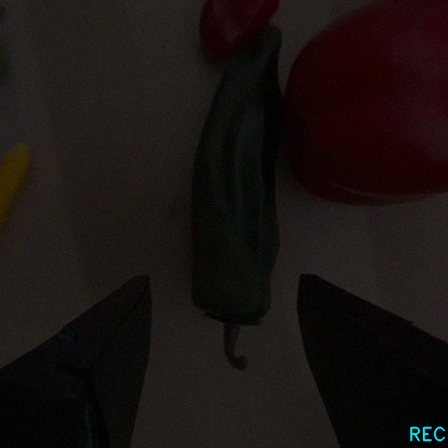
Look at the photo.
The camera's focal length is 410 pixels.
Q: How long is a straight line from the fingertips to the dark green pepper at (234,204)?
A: It measures 0.06 m.
